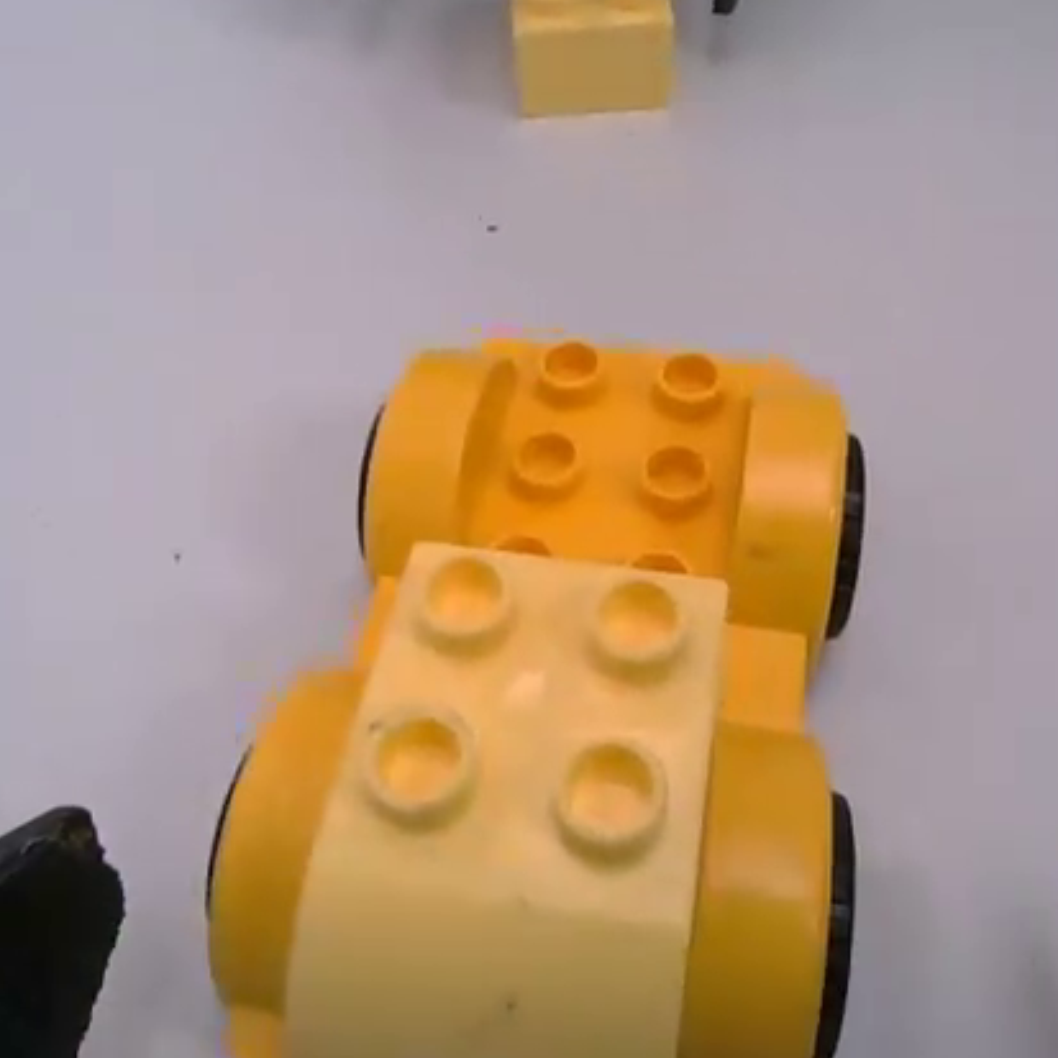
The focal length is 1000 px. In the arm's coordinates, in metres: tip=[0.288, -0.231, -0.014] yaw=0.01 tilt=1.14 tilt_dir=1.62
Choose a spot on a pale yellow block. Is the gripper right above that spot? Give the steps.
Pale yellow block: pixel (539, 831)
Spot straight below the gripper: (590, 869)
Offset right in the picture ≈ -0.002 m
Offset up in the picture ≈ -0.002 m
Picture right, in the arm's axes = (cos(yaw), sin(yaw)) = (cos(0.01), sin(0.01)) = (1.000, 0.010)
Picture up, in the arm's axes = (-sin(yaw), cos(yaw)) = (-0.010, 1.000)
Move = offset right × picture right + offset up × picture up = -0.002 × (1.000, 0.010) + (-0.002) × (-0.010, 1.000) = (-0.002, -0.002) m
Target = tip + move = (0.288, -0.231) + (-0.002, -0.002) = (0.286, -0.233) m
Distance to move = √((-0.002)² + (-0.002)²) = 0.003 m
Lined up (within 0.02 m)? 0.003 < 0.02, so yes
